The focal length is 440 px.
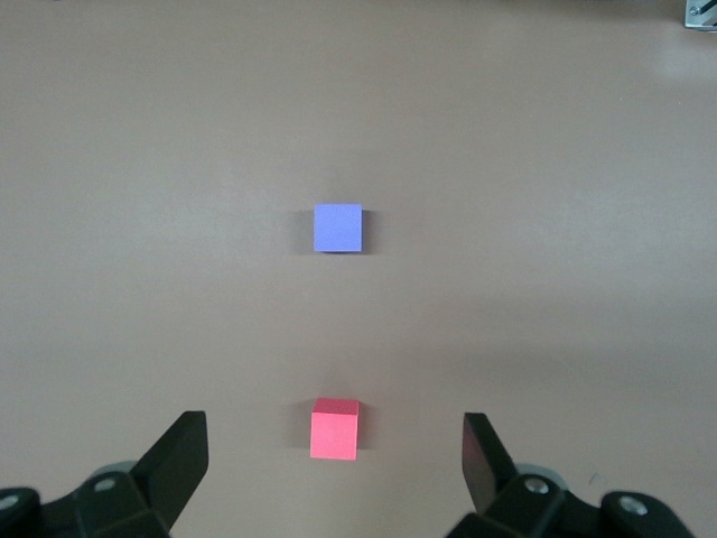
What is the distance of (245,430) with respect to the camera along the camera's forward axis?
2.058 feet

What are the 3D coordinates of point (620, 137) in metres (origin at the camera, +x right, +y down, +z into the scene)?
(0.364, -0.193, 0.608)

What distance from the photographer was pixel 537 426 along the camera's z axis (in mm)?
622

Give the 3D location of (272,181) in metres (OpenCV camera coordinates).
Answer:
(-0.126, -0.131, 0.614)

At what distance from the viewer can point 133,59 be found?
1.997ft

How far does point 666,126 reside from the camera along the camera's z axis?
1.991ft

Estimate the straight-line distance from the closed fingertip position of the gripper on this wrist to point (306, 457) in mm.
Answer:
512

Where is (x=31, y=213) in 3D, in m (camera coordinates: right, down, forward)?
(-0.474, -0.087, 0.617)

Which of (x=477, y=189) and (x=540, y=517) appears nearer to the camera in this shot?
(x=540, y=517)

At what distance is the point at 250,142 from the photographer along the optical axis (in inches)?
24.11

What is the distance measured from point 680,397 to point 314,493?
1.794 feet

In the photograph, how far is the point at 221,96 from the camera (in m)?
0.61

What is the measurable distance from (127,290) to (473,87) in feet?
1.87

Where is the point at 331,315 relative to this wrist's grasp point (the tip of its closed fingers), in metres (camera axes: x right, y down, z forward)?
(-0.034, -0.003, 0.456)

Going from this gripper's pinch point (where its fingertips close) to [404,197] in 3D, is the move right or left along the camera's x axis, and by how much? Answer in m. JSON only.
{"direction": "right", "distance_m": 0.071}

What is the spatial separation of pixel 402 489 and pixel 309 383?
0.673ft

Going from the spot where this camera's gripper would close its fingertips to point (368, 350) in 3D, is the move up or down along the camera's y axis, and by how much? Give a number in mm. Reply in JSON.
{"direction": "down", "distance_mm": 47}

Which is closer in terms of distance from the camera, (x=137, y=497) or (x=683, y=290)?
(x=137, y=497)

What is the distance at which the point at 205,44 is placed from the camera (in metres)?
0.61

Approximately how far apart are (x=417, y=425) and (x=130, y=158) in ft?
1.84

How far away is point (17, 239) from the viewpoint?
619mm

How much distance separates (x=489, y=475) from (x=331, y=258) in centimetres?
51.3

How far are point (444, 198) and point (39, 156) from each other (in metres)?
0.58

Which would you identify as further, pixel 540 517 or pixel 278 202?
pixel 278 202

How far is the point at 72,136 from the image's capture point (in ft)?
2.01
